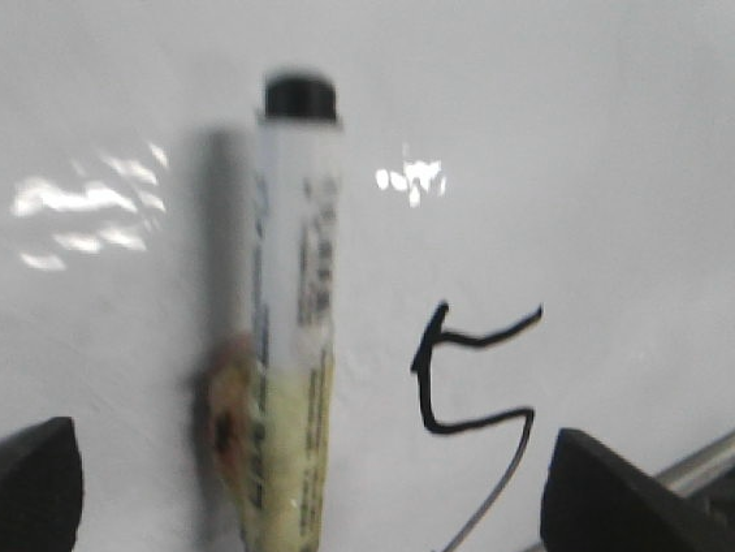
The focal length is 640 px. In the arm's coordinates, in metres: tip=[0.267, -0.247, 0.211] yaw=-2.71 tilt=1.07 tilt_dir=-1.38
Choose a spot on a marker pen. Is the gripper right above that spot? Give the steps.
Marker pen: pixel (299, 133)
Where the gripper would land: (287, 492)
Error right in the picture: about -0.022 m
Error up in the picture: about 0.040 m
Picture right, in the arm's axes = (cos(yaw), sin(yaw)) = (cos(-2.71), sin(-2.71)) = (-0.908, -0.418)
Picture up, in the arm's axes = (-sin(yaw), cos(yaw)) = (0.418, -0.908)
Move = error right * picture right + error up * picture up = -0.022 * (-0.908, -0.418) + 0.040 * (0.418, -0.908) = (0.037, -0.027) m
Goal = tip + move = (0.267, -0.247) + (0.037, -0.027) = (0.304, -0.274) m
Distance to move = sqrt(0.037^2 + (-0.027)^2) = 0.046 m
Lined up (within 0.02 m)? 0.046 >= 0.02, so no
